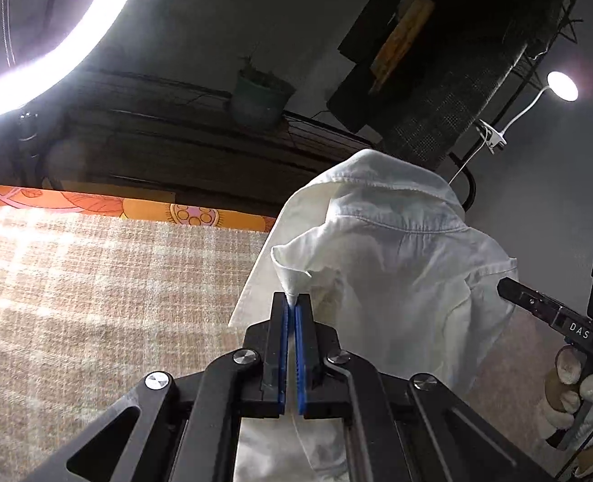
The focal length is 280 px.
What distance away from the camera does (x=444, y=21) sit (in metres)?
0.422

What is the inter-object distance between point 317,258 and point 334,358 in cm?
8.3

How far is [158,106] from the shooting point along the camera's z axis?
553mm

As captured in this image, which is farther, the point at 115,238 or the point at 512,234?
the point at 512,234

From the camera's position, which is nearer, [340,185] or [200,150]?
[340,185]

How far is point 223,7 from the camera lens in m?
0.627

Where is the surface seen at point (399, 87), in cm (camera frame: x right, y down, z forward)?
(25.6, -37.2, 57.8)

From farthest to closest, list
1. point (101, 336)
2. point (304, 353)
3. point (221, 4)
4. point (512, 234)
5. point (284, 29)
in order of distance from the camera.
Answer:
1. point (512, 234)
2. point (284, 29)
3. point (221, 4)
4. point (101, 336)
5. point (304, 353)

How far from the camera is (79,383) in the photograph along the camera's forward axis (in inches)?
5.42

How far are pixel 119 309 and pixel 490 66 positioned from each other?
0.731m

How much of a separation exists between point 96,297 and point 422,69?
0.734 meters

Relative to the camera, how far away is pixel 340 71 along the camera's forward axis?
0.985 m

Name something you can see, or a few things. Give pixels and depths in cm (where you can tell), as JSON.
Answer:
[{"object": "white shirt", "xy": [397, 271]}, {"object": "plaid blanket", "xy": [84, 289], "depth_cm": 18.4}]

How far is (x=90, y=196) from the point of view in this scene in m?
0.241

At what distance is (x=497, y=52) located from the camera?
14.59 inches

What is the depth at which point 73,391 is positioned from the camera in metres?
0.131

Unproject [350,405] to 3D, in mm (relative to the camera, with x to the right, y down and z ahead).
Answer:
(15, 45, 66)

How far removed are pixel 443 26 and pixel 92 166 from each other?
1.004m
